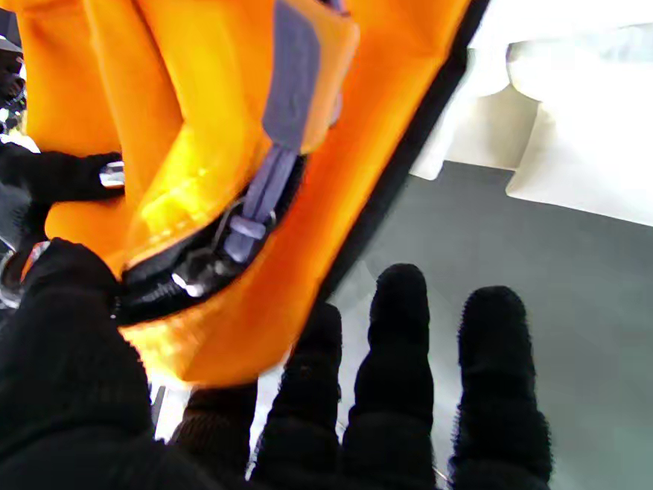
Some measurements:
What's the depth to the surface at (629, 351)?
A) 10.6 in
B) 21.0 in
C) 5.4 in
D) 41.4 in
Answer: B
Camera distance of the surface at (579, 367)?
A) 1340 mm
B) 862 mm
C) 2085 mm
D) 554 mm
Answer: D
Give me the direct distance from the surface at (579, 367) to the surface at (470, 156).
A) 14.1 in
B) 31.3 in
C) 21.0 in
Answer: A
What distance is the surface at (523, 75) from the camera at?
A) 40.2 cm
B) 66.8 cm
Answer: B
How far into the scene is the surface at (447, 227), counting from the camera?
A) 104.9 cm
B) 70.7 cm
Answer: B
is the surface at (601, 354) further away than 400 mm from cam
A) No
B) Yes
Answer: B
